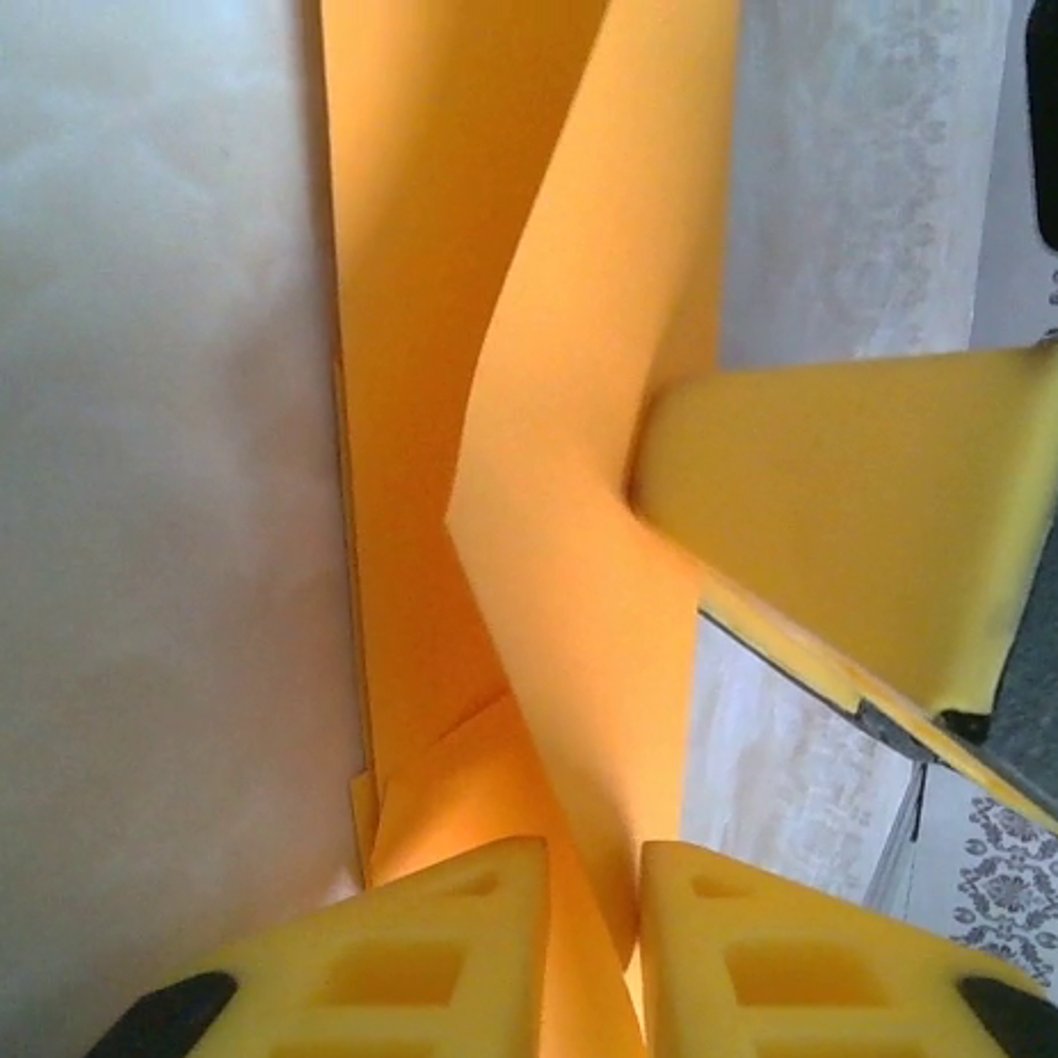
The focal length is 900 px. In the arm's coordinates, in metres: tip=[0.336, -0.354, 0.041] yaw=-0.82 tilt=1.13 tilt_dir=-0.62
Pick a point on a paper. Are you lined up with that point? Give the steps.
Paper: at (560, 458)
Where the gripper would land if it went straight down: (595, 884)
Error right in the image ≈ 0.008 m, after correcting for the viewing angle (in raw pixels, the point is left of the landing spot)
Error up in the image ≈ 0.043 m
Image right, in the arm's axes = (cos(yaw), sin(yaw)) = (cos(-0.82), sin(-0.82)) = (0.682, -0.731)
Image up, in the arm's axes = (-sin(yaw), cos(yaw)) = (0.731, 0.682)
Move = error right × image right + error up × image up = 0.008 × (0.682, -0.731) + 0.043 × (0.731, 0.682) = (0.037, 0.023) m
Target = tip + move = (0.336, -0.354) + (0.037, 0.023) = (0.373, -0.331) m
Length of the move = √(0.037² + 0.023²) = 0.044 m
Lined up (within 0.02 m)? 0.044 ≥ 0.02, so no
